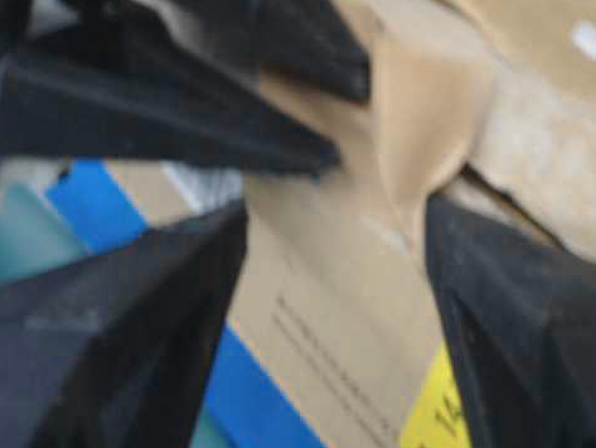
[request] How far from the camera would you say the tape at pixel (422, 124) is, in centimetres?
[reply] 16.1 cm
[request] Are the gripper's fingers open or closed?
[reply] The gripper is open, with a clear gap between its fingers.
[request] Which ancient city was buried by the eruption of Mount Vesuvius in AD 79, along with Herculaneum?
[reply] The city of Pompeii was buried by that eruption.
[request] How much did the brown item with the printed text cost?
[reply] The photo can't tell me what it cost.
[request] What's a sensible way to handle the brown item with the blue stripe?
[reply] Grip it gently to avoid creasing it.
